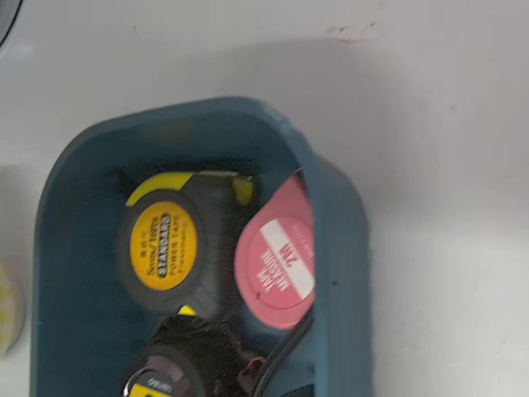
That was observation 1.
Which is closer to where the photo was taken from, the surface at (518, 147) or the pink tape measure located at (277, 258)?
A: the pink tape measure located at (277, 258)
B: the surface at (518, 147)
B
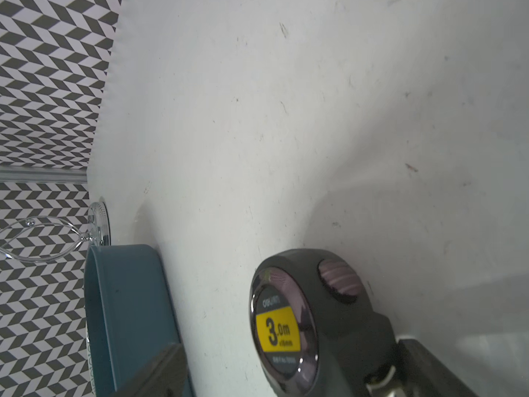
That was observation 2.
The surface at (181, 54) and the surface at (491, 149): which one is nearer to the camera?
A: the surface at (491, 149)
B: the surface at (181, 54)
A
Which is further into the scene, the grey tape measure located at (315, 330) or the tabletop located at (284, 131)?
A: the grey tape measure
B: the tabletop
B
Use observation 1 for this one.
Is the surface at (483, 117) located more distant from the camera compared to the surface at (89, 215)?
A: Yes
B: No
B
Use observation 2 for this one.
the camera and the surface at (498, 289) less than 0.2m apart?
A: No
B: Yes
B
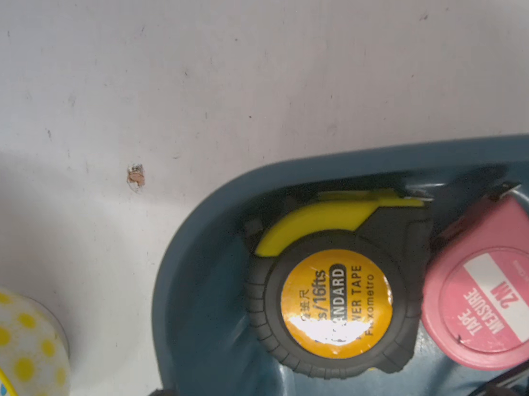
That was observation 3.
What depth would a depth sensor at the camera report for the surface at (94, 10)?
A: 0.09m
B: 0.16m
B
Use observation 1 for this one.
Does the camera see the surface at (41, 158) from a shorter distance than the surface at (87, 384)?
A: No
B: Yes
A
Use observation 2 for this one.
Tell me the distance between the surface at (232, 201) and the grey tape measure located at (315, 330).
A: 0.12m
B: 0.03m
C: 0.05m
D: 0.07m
A
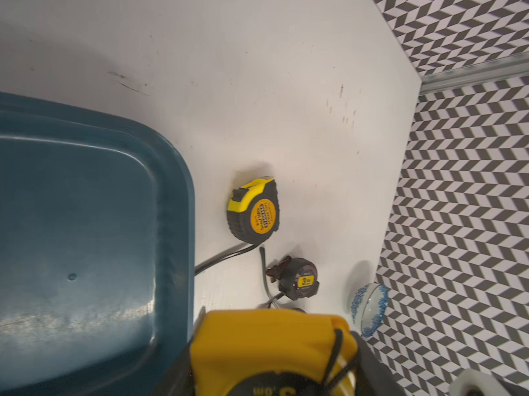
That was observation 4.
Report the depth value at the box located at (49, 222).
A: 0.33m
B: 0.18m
B
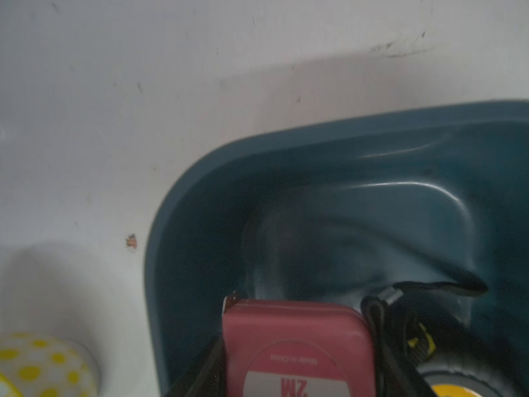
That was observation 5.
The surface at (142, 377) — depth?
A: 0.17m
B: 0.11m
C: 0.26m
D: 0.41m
A
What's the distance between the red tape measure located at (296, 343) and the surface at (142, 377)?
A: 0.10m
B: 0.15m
B
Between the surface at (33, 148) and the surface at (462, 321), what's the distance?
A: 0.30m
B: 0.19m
A
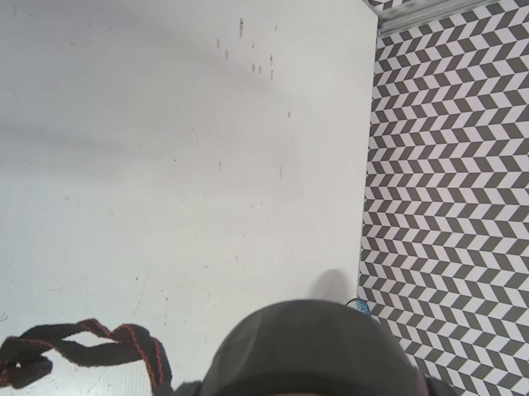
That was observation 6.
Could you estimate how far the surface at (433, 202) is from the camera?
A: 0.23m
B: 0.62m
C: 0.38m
B
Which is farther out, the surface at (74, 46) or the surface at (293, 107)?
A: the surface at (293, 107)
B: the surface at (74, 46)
A
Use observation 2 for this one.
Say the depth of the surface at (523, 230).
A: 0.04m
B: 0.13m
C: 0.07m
C
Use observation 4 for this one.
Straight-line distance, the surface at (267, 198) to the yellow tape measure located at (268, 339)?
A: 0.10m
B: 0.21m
B
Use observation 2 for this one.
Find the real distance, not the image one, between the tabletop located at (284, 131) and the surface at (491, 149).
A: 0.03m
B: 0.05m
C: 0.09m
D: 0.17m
C
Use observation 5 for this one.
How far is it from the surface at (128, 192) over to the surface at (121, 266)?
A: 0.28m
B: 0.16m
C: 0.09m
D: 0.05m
D
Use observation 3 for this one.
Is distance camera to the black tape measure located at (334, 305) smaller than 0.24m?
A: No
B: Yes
B
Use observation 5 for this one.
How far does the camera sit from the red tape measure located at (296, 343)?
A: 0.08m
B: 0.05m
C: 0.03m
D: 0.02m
A
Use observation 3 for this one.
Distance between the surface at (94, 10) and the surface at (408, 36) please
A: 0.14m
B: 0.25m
A
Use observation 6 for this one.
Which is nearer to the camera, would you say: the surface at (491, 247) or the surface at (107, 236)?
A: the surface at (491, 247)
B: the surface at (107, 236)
B
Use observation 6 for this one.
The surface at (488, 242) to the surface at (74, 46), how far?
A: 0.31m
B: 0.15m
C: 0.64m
C
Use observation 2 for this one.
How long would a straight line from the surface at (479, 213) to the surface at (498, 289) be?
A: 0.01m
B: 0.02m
B
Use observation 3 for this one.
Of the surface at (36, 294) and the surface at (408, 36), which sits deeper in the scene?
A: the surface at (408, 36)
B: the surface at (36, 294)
B
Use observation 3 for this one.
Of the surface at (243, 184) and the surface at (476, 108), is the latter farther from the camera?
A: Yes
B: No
A
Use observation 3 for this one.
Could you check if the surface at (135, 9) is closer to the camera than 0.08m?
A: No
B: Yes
A
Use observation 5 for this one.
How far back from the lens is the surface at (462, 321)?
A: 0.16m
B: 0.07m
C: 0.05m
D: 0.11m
D
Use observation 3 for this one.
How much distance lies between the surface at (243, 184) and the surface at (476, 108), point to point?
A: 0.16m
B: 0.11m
B
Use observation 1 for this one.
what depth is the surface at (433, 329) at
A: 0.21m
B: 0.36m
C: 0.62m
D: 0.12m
A
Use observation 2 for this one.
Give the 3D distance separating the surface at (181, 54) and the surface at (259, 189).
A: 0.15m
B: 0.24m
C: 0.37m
A
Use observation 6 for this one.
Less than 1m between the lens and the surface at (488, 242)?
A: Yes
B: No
A
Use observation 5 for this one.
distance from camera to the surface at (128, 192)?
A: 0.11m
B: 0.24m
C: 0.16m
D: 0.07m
C
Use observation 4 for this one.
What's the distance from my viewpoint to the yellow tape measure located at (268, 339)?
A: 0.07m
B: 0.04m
A
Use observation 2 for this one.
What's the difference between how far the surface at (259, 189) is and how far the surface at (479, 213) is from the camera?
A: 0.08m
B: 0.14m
A
